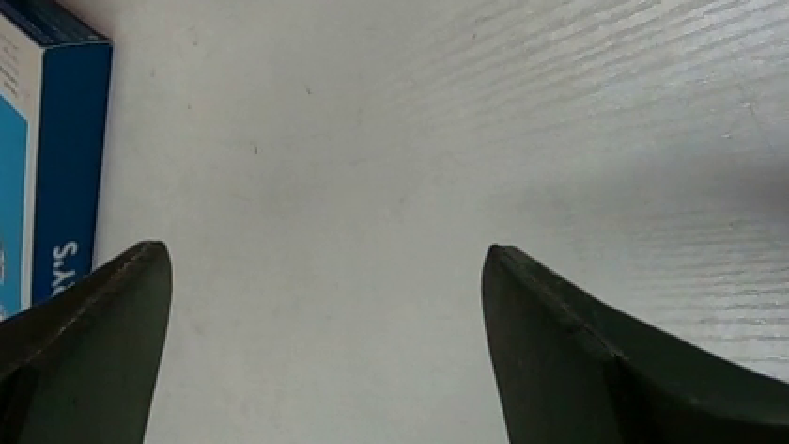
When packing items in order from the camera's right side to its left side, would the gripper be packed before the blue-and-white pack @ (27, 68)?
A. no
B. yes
B
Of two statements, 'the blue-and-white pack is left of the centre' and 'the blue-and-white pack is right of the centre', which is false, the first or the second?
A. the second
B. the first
A
